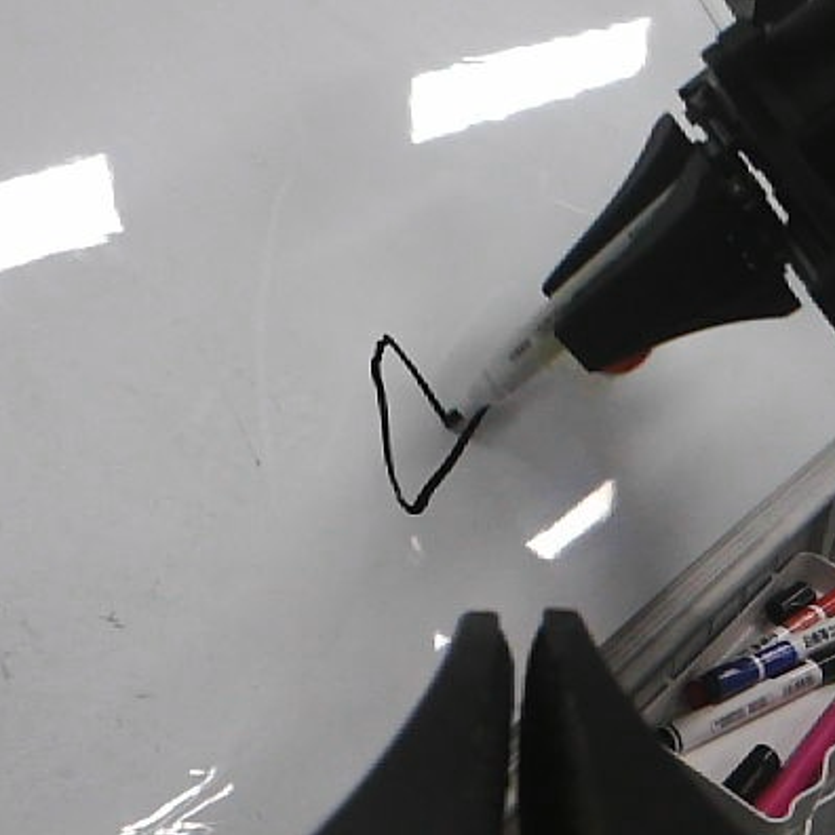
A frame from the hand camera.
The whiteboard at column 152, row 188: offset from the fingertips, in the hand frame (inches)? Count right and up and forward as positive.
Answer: -4, 1, 8
